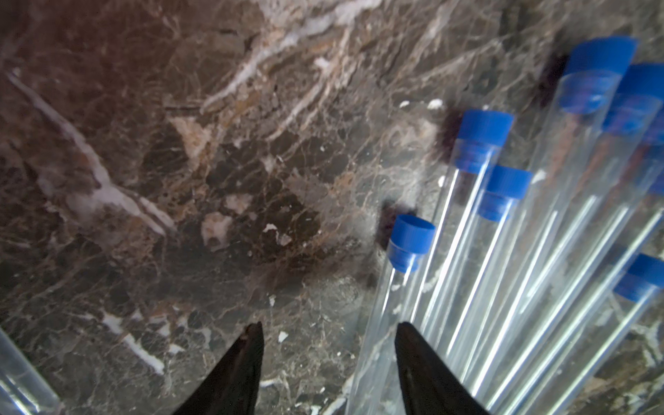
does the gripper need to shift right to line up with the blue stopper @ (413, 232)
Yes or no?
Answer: yes
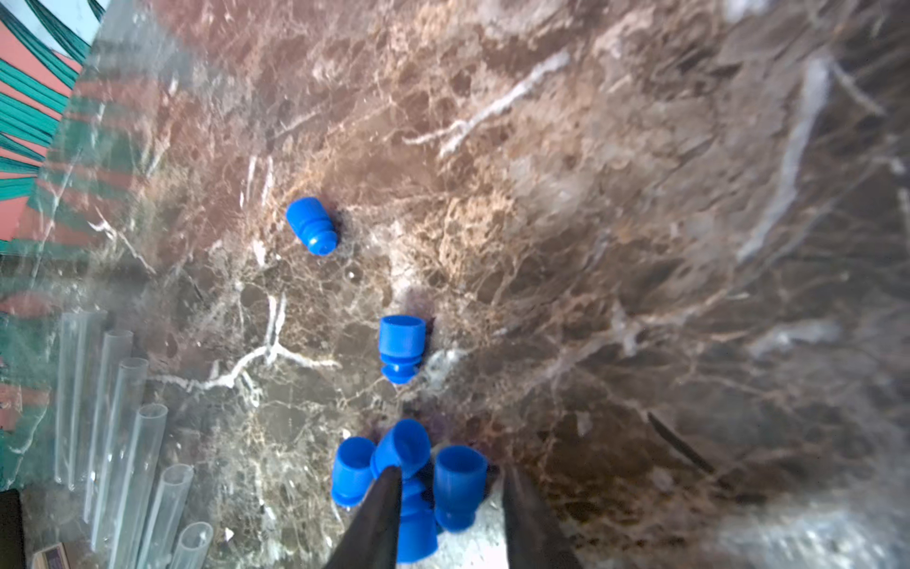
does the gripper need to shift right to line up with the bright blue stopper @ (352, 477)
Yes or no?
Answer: no
